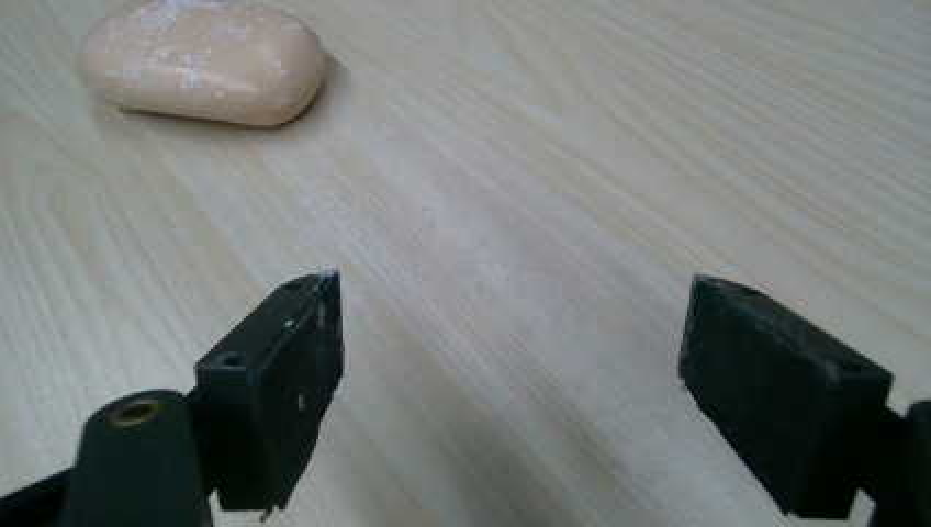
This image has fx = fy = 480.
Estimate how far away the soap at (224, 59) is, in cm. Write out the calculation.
Actual size ≈ 8.6 cm
Opposite edges: (85, 41), (322, 73)
Apparent size = √((322 − 85)² + (73 − 41)²) = 239 px
Distance from the camera = focal length × actual size ÷ apparent size = 480 × 8.6 ÷ 239 = 17.3 cm
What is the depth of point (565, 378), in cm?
14.2
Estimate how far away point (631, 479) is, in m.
0.129
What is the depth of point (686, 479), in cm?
12.9
